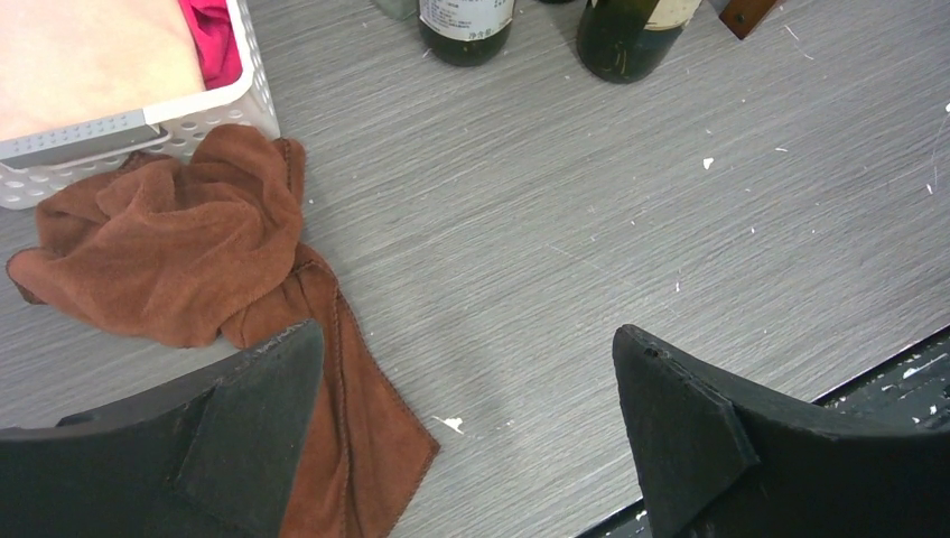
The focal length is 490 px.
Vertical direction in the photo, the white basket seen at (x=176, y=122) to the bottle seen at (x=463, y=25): up.
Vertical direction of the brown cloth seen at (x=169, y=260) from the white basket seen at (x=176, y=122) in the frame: down
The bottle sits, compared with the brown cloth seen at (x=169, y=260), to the right in the photo.
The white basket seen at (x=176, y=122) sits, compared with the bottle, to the left in the photo.
